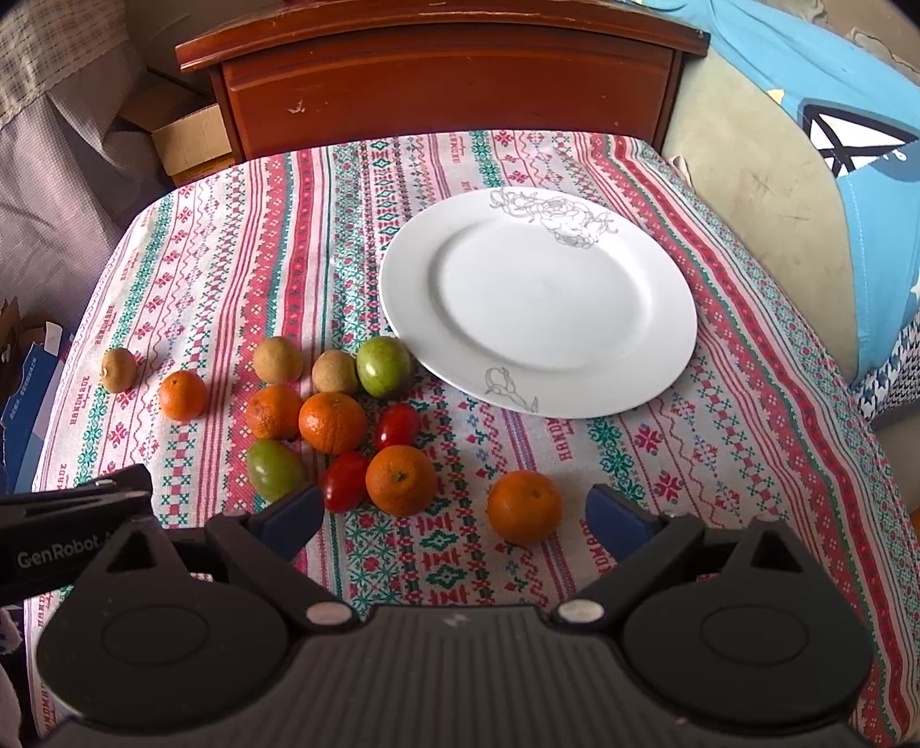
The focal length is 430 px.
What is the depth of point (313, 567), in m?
0.179
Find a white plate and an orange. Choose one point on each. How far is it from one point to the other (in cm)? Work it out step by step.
White plate: at (535, 300), depth ~ 26.4 cm
Orange: at (401, 479), depth ~ 17.9 cm
Gap across the image ~ 12.0 cm
Depth gap = 26.4 - 17.9 = 8.5 cm
Total distance = sqrt(gap across the image**2 + depth gap**2) = sqrt(12.0**2 + 8.5**2) = 14.7 cm
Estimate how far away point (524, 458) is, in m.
0.209
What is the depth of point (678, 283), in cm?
26.2
